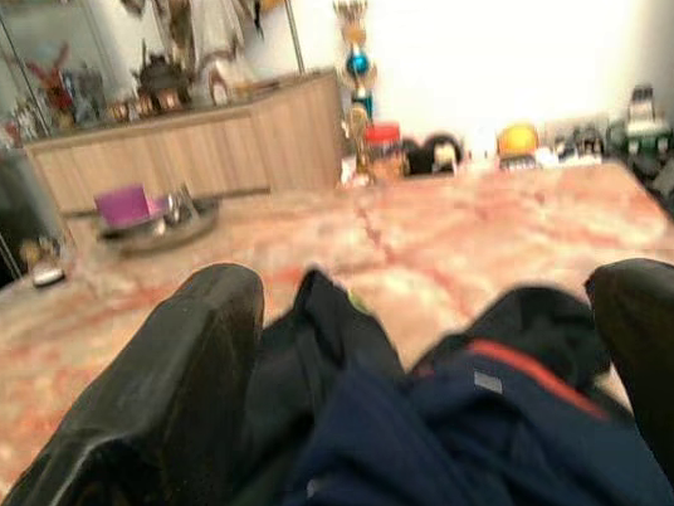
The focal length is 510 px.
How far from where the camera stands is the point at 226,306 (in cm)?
8.2

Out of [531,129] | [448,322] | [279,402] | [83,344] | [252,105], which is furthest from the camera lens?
[531,129]

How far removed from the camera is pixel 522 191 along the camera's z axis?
2.348ft

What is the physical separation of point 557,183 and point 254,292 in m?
0.721

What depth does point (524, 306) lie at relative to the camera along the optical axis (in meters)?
0.382

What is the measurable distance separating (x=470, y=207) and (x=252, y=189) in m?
0.515

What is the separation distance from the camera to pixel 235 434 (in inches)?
3.28

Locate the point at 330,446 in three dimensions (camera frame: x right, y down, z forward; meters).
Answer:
(-0.003, 0.073, 0.190)

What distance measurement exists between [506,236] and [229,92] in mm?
884

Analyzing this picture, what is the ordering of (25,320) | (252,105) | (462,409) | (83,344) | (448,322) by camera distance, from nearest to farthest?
(462,409) → (448,322) → (83,344) → (25,320) → (252,105)

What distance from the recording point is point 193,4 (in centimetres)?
125.2

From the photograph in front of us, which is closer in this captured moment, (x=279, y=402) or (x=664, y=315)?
(x=664, y=315)

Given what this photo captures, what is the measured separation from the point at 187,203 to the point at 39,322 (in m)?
0.318

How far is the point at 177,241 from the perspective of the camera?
78.1 centimetres

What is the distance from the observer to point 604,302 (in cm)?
9.7

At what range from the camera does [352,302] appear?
38.0cm

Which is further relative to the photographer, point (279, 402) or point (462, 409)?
point (279, 402)

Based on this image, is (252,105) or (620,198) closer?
(620,198)

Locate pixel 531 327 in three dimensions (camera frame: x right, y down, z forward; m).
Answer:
(0.140, 0.054, 0.362)

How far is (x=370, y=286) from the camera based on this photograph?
52.5 cm

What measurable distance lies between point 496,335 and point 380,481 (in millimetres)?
215

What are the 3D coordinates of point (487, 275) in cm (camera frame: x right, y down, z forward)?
(14.9, 2.2, 50.2)
